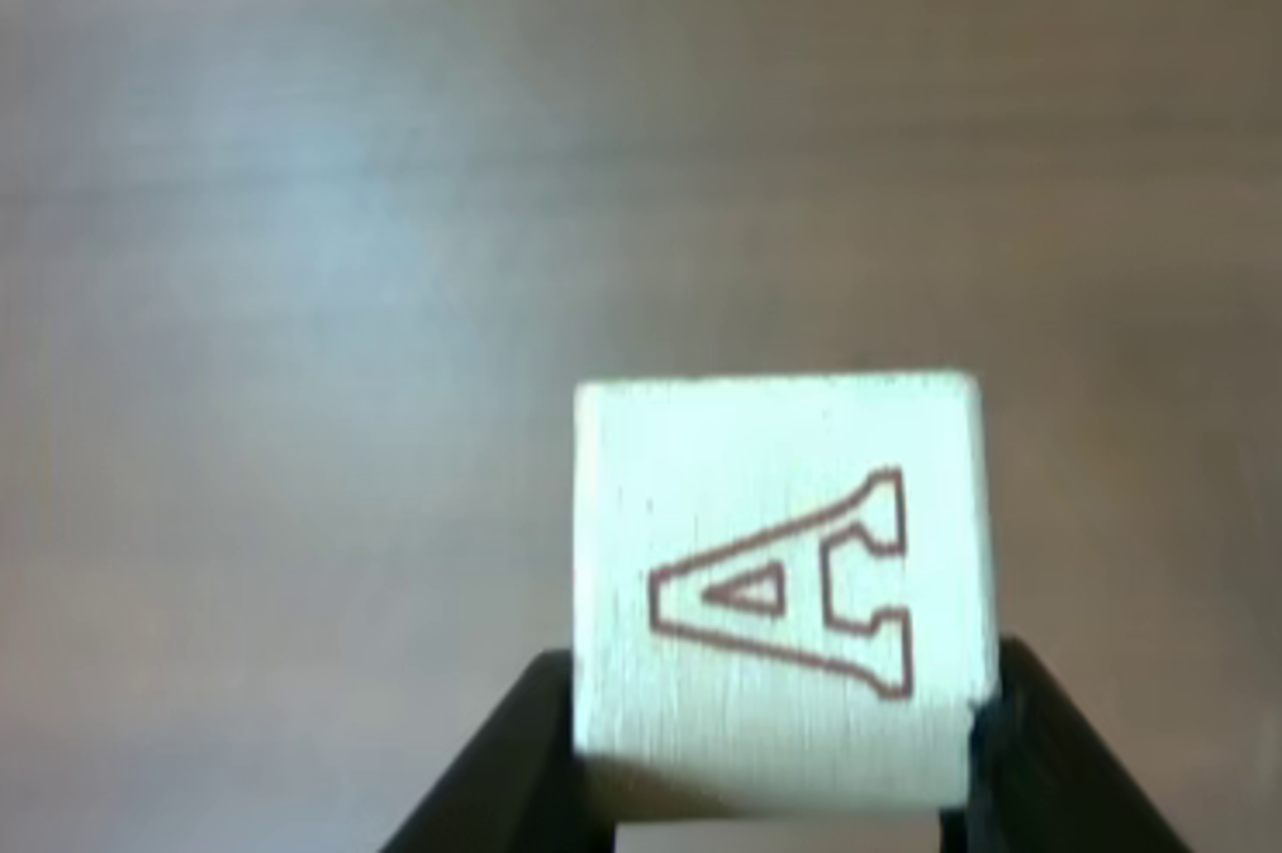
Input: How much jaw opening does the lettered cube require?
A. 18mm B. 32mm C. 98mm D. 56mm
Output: B. 32mm
